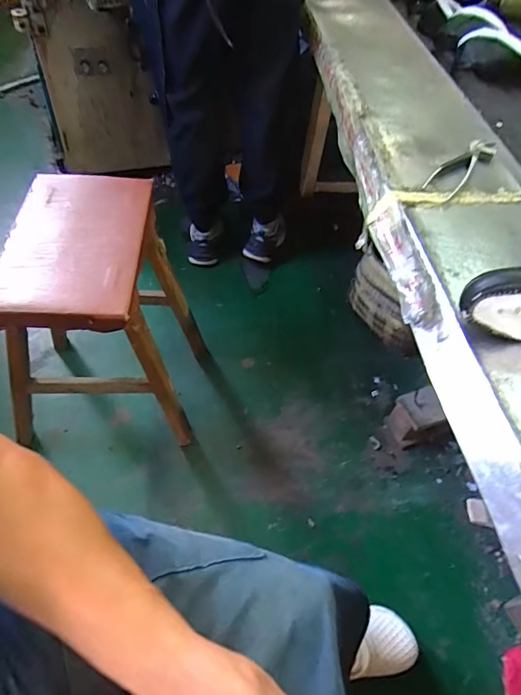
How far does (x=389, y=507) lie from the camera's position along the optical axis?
3.527 feet

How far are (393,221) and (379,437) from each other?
2.311 feet

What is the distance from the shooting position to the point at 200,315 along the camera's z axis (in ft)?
4.491

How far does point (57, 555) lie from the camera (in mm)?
335

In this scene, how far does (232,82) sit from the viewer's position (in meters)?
1.103

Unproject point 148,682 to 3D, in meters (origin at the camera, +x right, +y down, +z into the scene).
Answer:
(-0.080, 0.241, 0.321)

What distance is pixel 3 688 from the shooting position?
0.339 meters

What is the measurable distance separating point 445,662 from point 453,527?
281 mm

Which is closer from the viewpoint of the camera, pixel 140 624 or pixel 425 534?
pixel 140 624

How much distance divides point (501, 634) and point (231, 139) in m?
1.325

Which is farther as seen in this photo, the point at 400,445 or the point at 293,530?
the point at 400,445

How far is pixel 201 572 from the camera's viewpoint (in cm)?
44.9

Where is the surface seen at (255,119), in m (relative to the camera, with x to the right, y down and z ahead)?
(-0.013, -0.618, 1.211)

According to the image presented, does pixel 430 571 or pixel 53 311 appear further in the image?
pixel 430 571

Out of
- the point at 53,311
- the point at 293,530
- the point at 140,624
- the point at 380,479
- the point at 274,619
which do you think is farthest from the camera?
the point at 380,479

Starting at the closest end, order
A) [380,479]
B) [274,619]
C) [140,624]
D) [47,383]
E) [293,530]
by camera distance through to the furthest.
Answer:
[140,624]
[274,619]
[47,383]
[293,530]
[380,479]

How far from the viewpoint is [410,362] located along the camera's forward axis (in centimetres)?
128.5

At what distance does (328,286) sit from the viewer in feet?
4.742

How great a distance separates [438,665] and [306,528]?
35.1cm

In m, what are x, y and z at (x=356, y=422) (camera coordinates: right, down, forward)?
(0.258, 0.200, 1.193)

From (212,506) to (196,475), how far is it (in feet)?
0.268

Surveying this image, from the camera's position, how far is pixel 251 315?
1.400m

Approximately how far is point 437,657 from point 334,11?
4.698 feet
